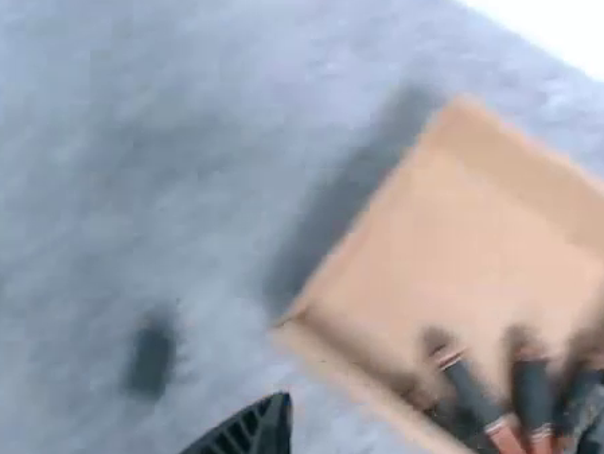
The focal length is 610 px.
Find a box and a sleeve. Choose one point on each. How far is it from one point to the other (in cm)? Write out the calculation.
Box: at (488, 244), depth ≈ 32.6 cm
Sleeve: at (149, 356), depth ≈ 29.4 cm
Gap in the image plane ≈ 18.1 cm
Depth gap = 32.6 - 29.4 = 3.2 cm
Total distance = sqrt(gap in the image plane^2 + depth gap^2) = sqrt(18.1^2 + 3.2^2) = 18.4 cm
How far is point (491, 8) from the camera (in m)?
0.36
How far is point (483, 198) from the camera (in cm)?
33.2
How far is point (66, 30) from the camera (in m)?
0.34
